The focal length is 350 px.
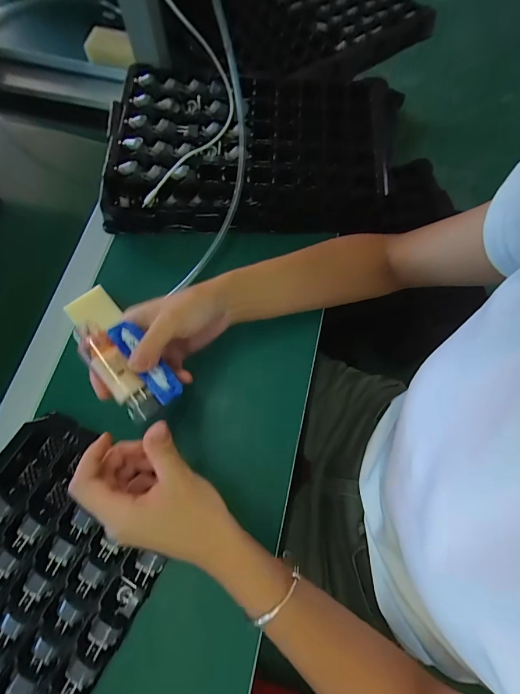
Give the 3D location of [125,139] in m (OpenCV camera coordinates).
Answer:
(-0.169, -0.261, 0.439)

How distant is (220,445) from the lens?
47.7cm

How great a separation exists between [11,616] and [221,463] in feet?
0.82

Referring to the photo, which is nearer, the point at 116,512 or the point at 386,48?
the point at 116,512

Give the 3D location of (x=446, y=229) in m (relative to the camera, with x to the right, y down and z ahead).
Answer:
(0.186, -0.117, 0.348)

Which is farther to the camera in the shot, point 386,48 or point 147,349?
point 386,48

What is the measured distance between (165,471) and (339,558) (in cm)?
30.2

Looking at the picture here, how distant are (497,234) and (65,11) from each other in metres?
0.75

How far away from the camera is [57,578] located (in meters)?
0.32

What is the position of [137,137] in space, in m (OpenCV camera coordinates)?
(-0.155, -0.265, 0.442)

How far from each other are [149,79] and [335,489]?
0.61 m

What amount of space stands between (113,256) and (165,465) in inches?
14.04

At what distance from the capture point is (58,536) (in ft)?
1.10

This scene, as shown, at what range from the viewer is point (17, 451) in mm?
351

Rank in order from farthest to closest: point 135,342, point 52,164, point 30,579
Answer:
point 52,164 → point 30,579 → point 135,342

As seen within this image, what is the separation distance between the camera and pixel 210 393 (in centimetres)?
46.6

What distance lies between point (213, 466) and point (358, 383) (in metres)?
0.27

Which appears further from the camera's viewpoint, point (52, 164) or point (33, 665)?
point (52, 164)

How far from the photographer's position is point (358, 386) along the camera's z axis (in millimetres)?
578

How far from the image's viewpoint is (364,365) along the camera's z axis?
1.18 metres

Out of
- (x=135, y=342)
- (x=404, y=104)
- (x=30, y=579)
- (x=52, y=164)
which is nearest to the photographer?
(x=135, y=342)

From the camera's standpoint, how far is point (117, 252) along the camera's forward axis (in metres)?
0.50

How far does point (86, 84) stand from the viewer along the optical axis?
1.951ft
